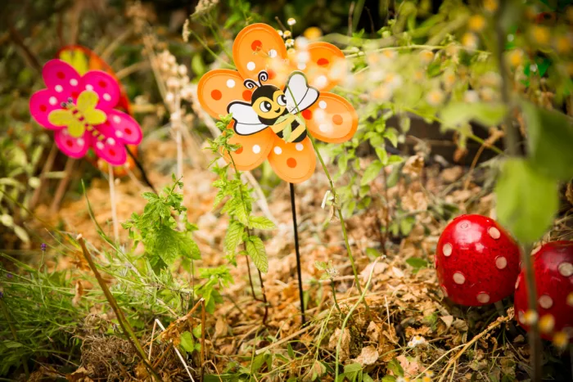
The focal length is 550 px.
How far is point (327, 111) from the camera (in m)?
0.719
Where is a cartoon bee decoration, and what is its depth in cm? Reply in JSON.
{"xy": [274, 106], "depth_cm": 71.9}
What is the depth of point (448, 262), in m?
0.712
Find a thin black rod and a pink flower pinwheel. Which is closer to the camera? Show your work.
Thin black rod: pixel (297, 253), depth ≈ 77.7 cm
Pink flower pinwheel: pixel (84, 113), depth ≈ 90.7 cm
Comparison: 77.7 < 90.7
Closer: thin black rod
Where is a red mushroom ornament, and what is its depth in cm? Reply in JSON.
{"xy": [549, 289], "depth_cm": 62.4}
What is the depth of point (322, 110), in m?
0.718
